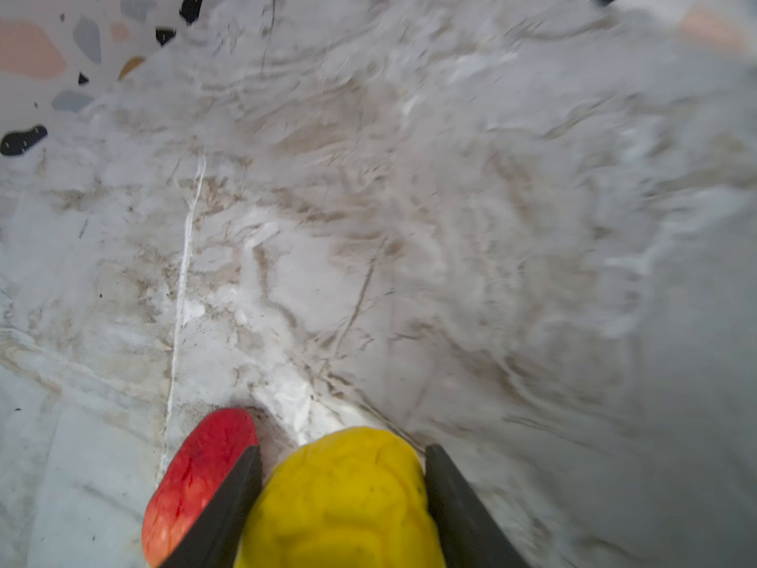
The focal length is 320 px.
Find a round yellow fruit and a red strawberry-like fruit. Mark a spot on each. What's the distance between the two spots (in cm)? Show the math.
Round yellow fruit: pixel (339, 509), depth ≈ 7.0 cm
Red strawberry-like fruit: pixel (213, 448), depth ≈ 17.1 cm
Gap across the image ≈ 7.9 cm
Depth gap = 17.1 - 7.0 = 10.1 cm
Straight-line distance = √(gap across the image² + depth gap²) = √(7.9² + 10.1²) = 12.8 cm
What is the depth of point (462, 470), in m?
0.182
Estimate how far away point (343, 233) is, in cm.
24.3
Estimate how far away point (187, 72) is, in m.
0.326
